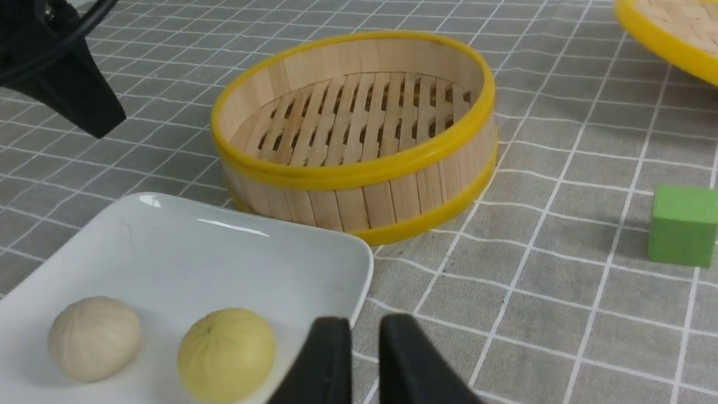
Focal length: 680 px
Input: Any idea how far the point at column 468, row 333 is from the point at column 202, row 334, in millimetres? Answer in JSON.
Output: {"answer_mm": 156}
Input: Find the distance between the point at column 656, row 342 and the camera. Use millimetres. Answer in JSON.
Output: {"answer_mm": 390}
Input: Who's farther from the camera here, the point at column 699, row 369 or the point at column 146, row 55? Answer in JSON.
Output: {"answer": "point at column 146, row 55"}
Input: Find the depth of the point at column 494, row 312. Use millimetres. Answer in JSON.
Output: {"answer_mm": 423}
